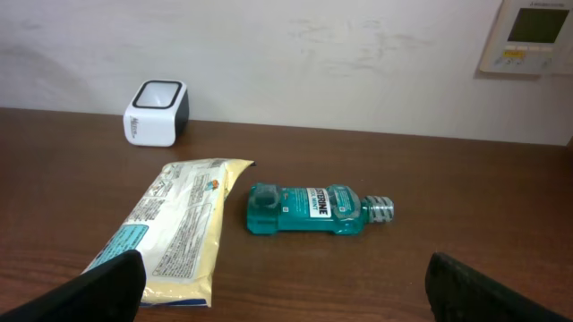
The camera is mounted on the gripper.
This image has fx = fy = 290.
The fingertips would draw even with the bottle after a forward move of 20.8 cm.
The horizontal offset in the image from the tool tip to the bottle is 4.8 cm to the right.
